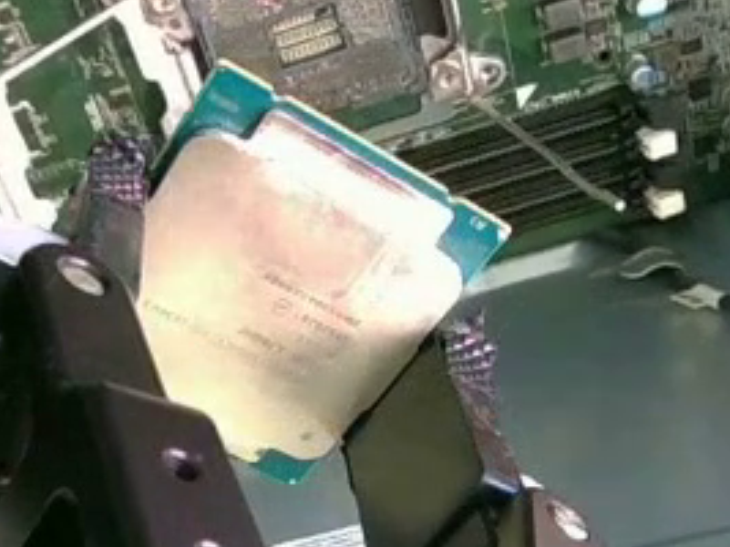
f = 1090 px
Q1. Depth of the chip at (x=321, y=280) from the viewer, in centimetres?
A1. 14.4

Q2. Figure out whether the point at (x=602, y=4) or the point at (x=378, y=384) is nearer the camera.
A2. point at (x=378, y=384)

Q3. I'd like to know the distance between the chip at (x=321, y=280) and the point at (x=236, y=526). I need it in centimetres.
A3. 6.5

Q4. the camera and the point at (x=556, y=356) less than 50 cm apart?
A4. yes

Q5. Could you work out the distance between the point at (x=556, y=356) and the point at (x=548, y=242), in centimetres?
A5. 5.0

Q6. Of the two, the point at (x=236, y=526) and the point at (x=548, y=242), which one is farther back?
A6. point at (x=548, y=242)

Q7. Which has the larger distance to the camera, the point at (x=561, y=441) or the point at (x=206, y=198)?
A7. point at (x=561, y=441)

